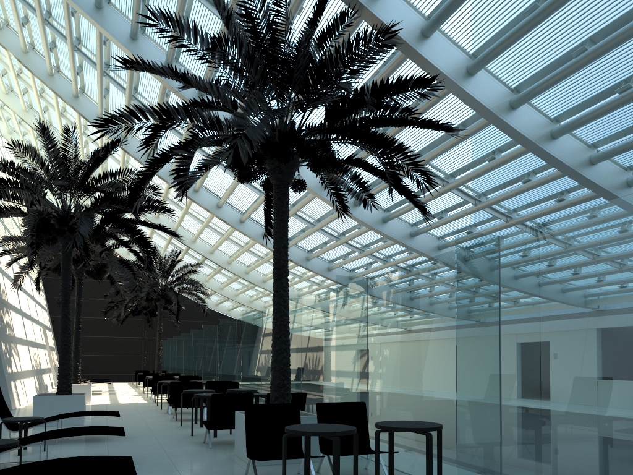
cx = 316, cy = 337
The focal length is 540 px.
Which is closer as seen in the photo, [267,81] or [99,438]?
[267,81]

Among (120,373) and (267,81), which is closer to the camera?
(267,81)

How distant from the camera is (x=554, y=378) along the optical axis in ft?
15.1

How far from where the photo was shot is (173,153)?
8052mm

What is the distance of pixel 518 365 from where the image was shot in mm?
5003

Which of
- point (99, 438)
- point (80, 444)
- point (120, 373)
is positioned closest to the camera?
point (80, 444)

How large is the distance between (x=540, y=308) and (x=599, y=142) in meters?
6.63

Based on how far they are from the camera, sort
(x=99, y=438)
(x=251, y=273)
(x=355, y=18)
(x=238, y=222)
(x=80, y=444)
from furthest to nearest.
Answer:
(x=251, y=273)
(x=238, y=222)
(x=99, y=438)
(x=80, y=444)
(x=355, y=18)

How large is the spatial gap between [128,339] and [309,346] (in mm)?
28599

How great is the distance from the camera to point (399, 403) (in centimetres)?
701

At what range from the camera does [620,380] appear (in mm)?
4004

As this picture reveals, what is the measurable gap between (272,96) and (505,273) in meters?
4.24

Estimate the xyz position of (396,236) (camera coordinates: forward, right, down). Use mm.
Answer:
(15134, 2248, -2842)

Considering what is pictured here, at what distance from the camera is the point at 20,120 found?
25.5 meters

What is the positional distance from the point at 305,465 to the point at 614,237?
342cm

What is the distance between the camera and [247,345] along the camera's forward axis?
42.8 ft

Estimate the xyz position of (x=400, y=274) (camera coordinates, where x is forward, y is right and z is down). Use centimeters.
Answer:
(706, 110, -83)

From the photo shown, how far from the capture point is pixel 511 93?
9054 mm

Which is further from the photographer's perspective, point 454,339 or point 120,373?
point 120,373

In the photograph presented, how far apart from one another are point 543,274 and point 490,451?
1722 mm

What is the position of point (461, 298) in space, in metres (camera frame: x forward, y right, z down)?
(5.09, 1.37, -0.37)

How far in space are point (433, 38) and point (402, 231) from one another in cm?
693

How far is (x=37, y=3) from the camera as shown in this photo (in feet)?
46.1
